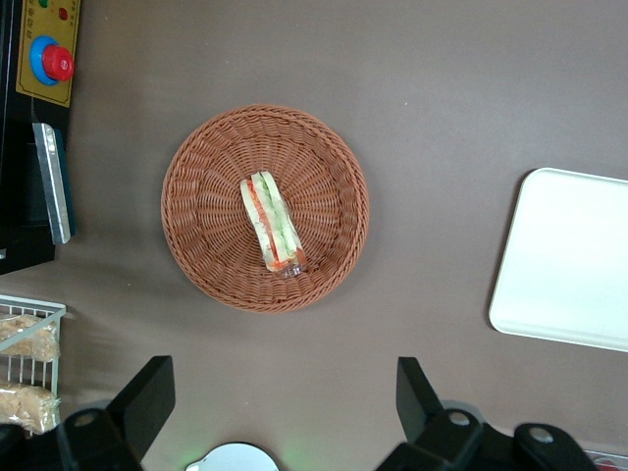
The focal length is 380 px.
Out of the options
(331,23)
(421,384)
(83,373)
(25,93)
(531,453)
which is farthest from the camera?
(83,373)

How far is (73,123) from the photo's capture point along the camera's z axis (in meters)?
0.569

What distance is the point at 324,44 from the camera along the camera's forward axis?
0.546m

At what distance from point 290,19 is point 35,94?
1.143ft

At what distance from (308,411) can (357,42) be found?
1.932ft

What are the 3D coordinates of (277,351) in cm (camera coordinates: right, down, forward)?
(-6.5, 18.3, 62.8)

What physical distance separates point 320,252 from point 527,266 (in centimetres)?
32.5

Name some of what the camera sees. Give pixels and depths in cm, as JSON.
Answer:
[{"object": "small triangular wedge sandwich", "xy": [272, 222], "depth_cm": 49.5}, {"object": "round reddish-brown woven wicker basket", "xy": [201, 158], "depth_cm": 55.2}]

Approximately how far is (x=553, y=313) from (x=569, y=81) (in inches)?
13.86

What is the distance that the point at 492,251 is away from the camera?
23.34 inches

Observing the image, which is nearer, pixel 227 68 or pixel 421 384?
pixel 421 384

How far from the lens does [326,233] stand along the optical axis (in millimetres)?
580

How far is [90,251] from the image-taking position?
1.979ft

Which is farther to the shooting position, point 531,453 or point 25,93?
point 25,93

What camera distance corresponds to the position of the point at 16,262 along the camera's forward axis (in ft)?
1.642

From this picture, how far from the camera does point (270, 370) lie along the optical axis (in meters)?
0.634

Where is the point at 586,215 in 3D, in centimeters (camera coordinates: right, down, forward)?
(41.3, -3.9, 57.9)

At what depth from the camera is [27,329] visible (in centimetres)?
55.3
